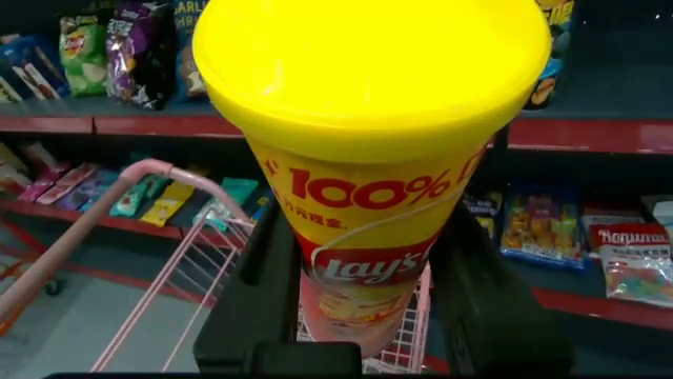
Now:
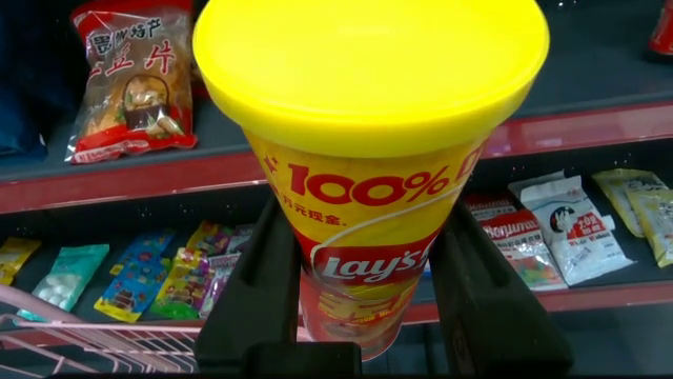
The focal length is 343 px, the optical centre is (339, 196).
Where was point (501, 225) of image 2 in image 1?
[622, 233]
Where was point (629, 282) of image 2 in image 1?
out of view
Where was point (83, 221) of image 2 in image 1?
[244, 159]
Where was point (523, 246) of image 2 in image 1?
[644, 258]
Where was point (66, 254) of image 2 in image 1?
[228, 182]
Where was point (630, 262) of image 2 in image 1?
out of view
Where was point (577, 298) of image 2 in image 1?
out of view
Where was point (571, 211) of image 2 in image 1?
out of view
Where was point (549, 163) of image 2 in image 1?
out of view
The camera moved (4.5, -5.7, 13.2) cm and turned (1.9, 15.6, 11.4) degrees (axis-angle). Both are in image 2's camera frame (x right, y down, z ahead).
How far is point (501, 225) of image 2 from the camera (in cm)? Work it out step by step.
Match in image 1: (622, 233)
Lens distortion: small
Without the rotation = (622, 233) rotated by (-1.9, -15.6, -11.4) degrees = (494, 198)
Parallax in y = 198 - 225 = -27 px
Pixels from centre = 198 - 196 = 2 px
Depth = (focal length * move down - pixels from centre * move ahead) / parallax = (343 * (-5.7) - 2 * 13.2) / (-27) = (-1955.1 - 26.4) / (-27) = -1981.5 / (-27) = 73.4 cm
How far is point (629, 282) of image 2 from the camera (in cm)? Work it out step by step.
Match in image 1: out of view, so can't triangulate
Depth: about 65.9 cm
